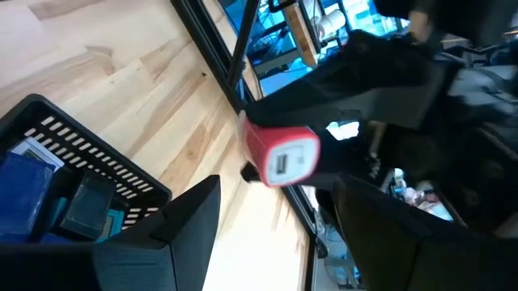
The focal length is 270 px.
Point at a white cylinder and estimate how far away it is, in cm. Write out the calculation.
Location: (332, 23)
Edge pixels: (317, 30), (344, 15)
Size in pixels = √((344 - 317)² + (30 - 15)²) = 31 px
Real size ≈ 19.2 cm
Depth = focal length · real size / size in pixels = 270 · 19.2 / 31 = 167.2 cm
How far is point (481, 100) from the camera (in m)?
0.132
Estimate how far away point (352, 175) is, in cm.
14.6
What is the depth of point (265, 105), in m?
0.119
